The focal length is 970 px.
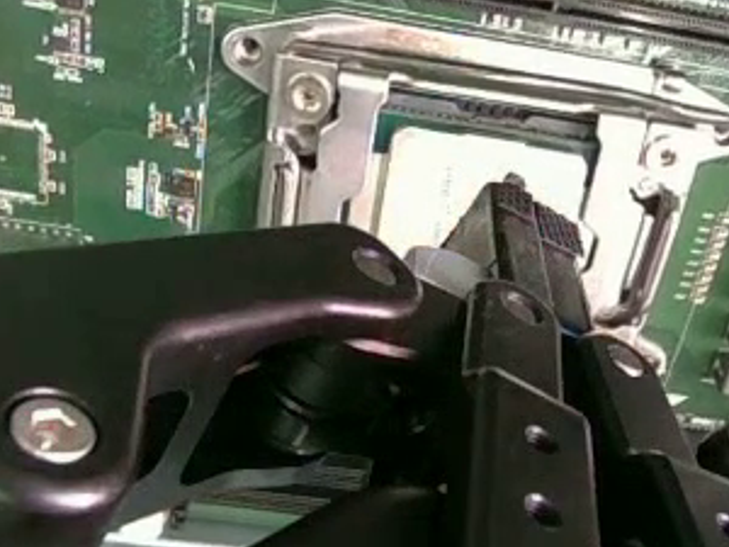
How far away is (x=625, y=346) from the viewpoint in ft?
0.43

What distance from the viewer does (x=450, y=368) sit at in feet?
0.37

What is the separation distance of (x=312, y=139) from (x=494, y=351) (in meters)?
0.09

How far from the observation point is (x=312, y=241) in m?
0.11

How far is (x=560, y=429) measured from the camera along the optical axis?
3.79 inches

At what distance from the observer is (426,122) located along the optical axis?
0.18m

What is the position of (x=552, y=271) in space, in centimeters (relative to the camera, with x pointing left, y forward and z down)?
(-2.9, 14.7, 0.0)

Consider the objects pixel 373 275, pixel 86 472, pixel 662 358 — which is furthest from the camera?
pixel 662 358

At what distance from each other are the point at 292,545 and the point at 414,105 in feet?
0.38

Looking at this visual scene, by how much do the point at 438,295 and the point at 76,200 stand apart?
101mm

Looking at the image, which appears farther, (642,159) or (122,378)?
(642,159)

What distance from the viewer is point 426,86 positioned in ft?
0.59

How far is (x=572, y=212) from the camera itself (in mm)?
190

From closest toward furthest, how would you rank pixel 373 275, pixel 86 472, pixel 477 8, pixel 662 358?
pixel 86 472 < pixel 373 275 < pixel 477 8 < pixel 662 358

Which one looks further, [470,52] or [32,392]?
[470,52]

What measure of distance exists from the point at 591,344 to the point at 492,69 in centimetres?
7.3

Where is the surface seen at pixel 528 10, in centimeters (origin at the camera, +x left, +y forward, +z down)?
(-3.0, 17.4, -4.8)

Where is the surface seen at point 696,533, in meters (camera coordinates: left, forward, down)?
(-0.032, 0.090, 0.025)

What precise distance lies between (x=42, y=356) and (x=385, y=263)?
0.05 m

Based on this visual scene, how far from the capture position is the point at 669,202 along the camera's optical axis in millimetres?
188

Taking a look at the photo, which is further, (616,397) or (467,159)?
(467,159)

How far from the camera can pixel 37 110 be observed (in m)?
0.19

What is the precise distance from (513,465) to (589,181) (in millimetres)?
109
